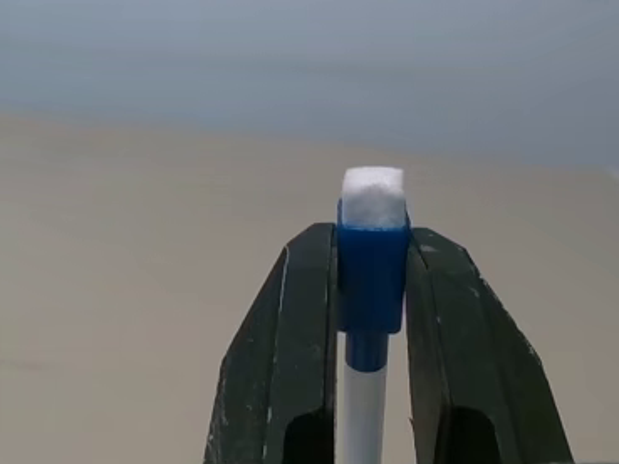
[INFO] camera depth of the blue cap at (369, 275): 12.5 centimeters
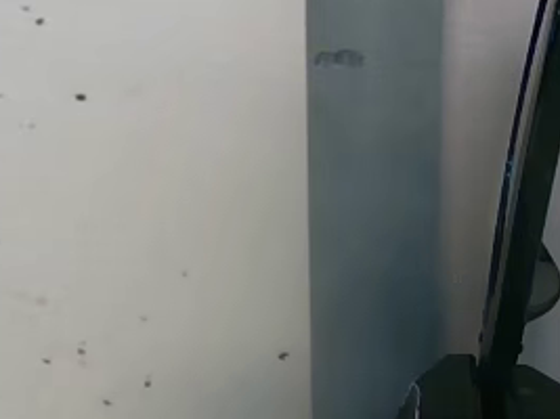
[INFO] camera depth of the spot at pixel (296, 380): 17.0 centimeters
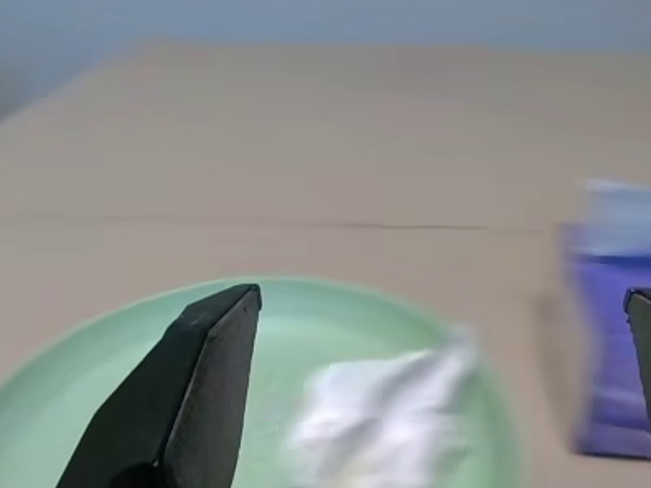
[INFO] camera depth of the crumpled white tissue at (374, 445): 18.3 centimeters
